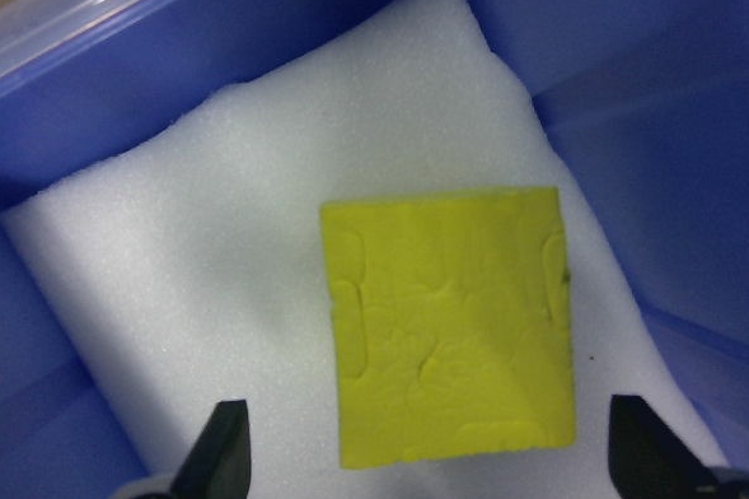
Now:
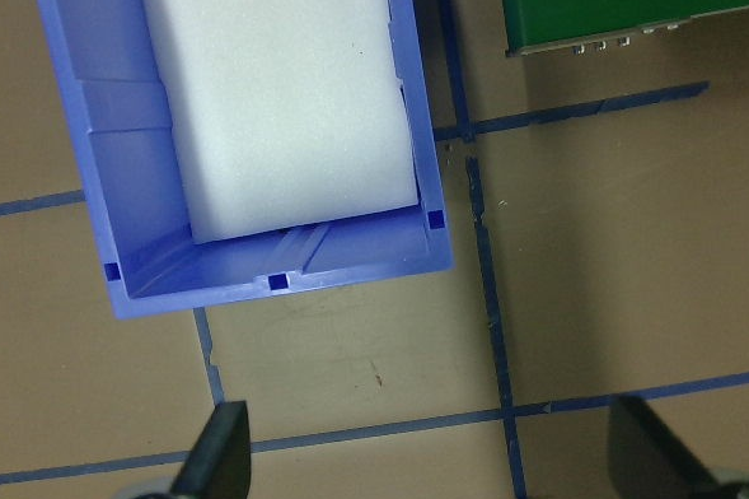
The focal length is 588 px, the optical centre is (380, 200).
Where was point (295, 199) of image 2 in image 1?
out of view
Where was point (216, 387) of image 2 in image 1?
out of view
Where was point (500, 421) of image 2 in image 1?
out of view
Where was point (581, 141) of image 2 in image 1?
out of view
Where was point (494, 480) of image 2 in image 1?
out of view
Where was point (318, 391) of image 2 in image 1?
out of view
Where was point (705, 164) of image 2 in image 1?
out of view
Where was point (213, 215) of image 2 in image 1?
out of view
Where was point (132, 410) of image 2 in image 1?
out of view
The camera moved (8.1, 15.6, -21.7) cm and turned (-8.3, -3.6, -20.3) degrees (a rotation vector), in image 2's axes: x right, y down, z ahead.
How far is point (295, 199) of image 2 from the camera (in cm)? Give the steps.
Match in image 1: out of view, so can't triangulate
Estimated depth ≈ 44.2 cm
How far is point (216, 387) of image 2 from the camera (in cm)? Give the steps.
Match in image 1: out of view, so can't triangulate
Estimated depth ≈ 50.2 cm
